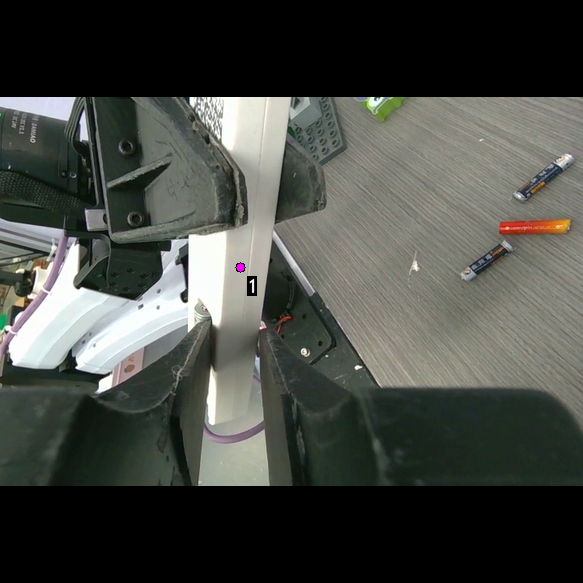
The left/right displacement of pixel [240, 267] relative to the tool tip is 0.3 cm to the right.
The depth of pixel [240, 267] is 11.7 cm.
